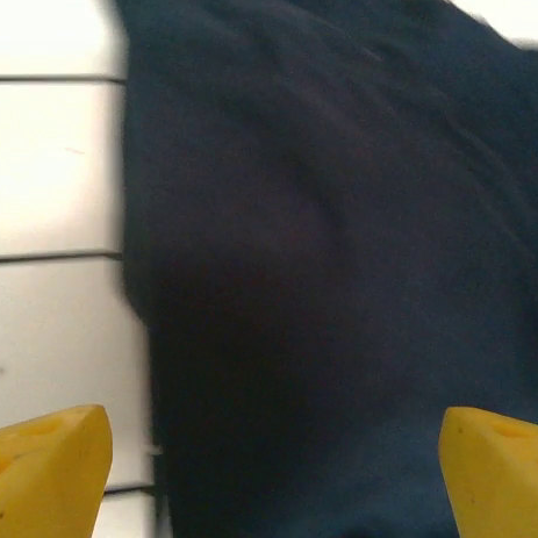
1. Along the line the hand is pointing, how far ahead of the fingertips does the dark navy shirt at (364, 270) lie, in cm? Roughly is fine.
13 centimetres.
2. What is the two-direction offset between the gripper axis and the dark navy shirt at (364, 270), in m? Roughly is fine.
Right: 0.04 metres, down: 0.03 metres.
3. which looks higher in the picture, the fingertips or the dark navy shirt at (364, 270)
The dark navy shirt at (364, 270).
